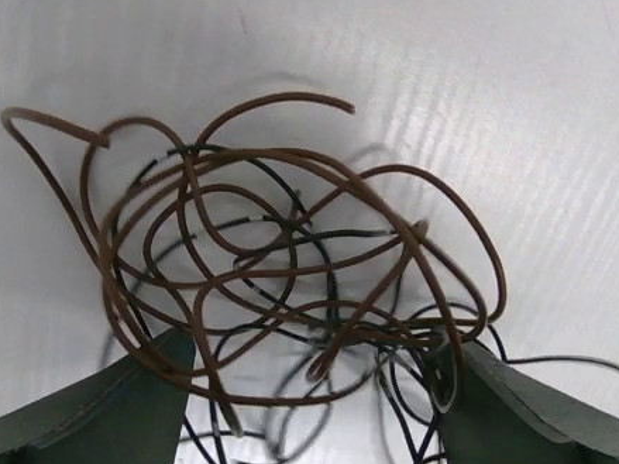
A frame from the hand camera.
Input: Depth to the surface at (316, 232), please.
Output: 14.4 cm
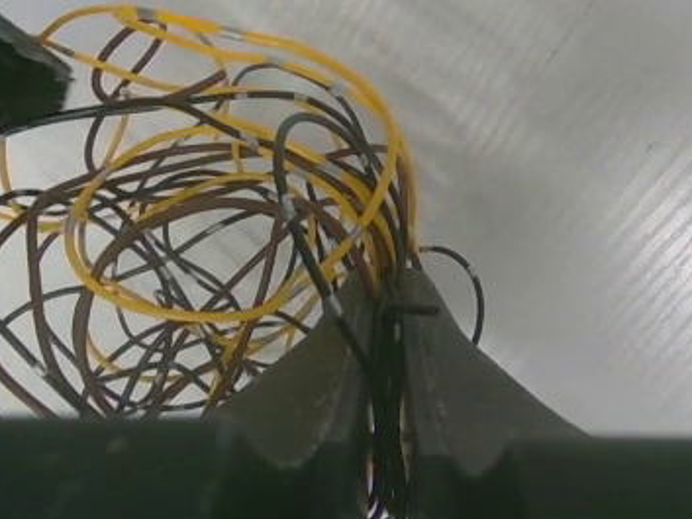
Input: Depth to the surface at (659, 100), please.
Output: 18.3 cm
